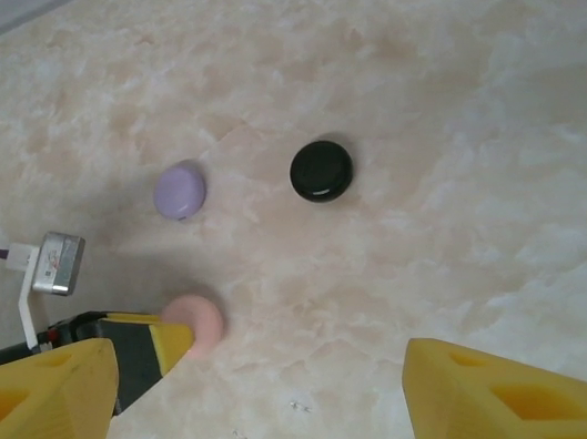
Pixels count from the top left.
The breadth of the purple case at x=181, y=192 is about 5.0cm.
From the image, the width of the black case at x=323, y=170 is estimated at 4.9cm.
